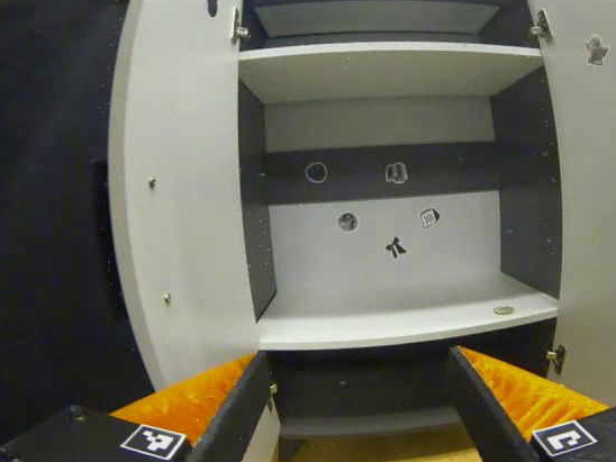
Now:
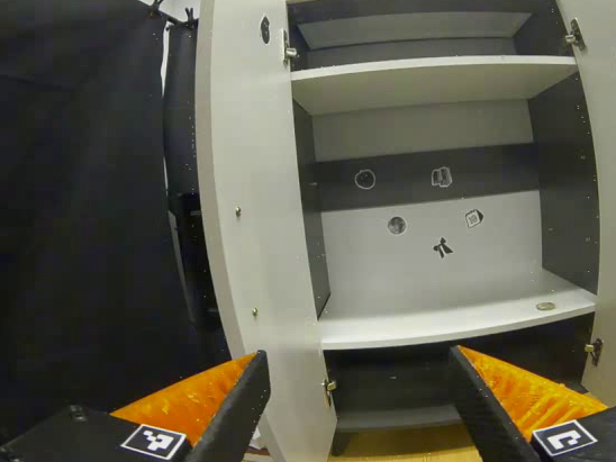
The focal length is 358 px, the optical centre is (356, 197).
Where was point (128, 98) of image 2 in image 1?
[86, 84]
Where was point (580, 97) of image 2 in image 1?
[544, 90]
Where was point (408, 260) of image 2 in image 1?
[359, 259]
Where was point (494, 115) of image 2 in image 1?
[454, 111]
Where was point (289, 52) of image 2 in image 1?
[239, 31]
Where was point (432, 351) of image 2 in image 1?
[382, 355]
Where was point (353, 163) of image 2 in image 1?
[305, 155]
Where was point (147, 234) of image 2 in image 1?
[96, 225]
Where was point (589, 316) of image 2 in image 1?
[550, 321]
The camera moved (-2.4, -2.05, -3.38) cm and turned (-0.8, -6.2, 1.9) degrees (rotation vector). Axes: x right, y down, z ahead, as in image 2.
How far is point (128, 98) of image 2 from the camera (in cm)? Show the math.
Match in image 1: (86, 84)
Lens distortion: too large to triangulate
Estimated depth ~ 86.7 cm
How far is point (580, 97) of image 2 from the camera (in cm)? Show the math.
Match in image 1: (544, 90)
Lens distortion: too large to triangulate
Estimated depth ~ 47.5 cm
